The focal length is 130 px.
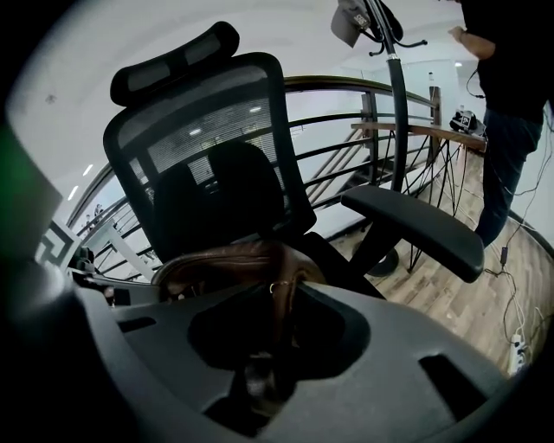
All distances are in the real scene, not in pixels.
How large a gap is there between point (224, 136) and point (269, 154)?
0.112 meters

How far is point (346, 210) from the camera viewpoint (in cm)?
96.2

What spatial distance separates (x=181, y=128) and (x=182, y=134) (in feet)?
0.052

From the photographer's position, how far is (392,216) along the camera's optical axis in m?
0.145

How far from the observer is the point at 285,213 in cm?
33.9

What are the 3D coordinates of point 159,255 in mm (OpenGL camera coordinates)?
(-321, -102, -277)

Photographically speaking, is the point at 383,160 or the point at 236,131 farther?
the point at 383,160

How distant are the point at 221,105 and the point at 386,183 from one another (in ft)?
4.371

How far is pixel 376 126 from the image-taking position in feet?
1.368

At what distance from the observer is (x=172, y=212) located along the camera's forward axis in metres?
0.267

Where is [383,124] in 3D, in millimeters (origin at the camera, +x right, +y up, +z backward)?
(441, 395, -384)

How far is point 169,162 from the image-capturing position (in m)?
0.239

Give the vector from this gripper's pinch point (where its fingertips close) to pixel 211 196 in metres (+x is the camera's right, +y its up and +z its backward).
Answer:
(-0.146, 0.103, -0.176)

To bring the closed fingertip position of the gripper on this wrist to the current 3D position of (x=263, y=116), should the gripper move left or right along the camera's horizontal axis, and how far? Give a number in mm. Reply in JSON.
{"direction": "left", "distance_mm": 26}

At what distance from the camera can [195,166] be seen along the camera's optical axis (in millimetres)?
257

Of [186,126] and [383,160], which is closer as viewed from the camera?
[186,126]

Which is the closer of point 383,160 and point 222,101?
point 222,101

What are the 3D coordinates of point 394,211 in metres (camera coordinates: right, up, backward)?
(0.164, 0.010, -0.148)

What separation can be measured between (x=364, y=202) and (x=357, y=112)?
873 mm

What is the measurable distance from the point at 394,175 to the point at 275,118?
495mm

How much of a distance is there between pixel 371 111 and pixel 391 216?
0.983m

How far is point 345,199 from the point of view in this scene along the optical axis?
0.722ft

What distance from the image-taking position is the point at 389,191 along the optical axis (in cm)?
18.7

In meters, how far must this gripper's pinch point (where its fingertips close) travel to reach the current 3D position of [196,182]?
0.275
